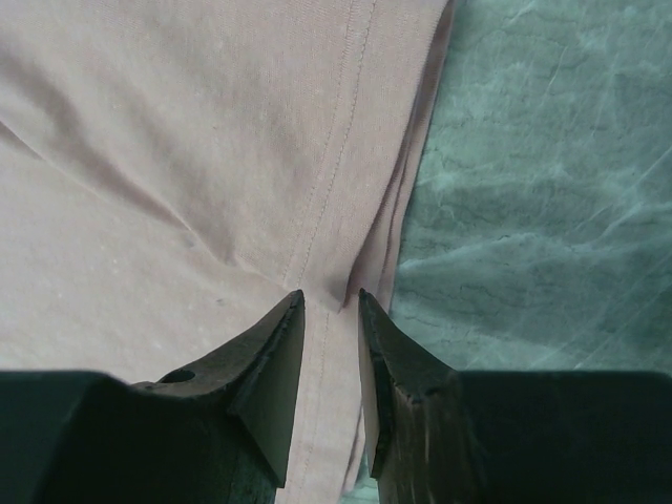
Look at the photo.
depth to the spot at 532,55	124 millimetres
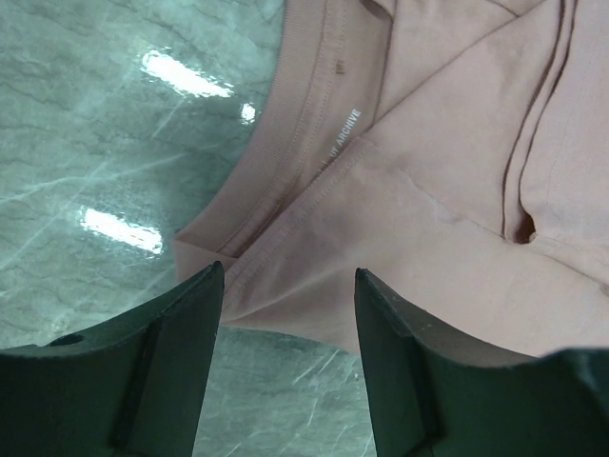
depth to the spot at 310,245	171 millimetres
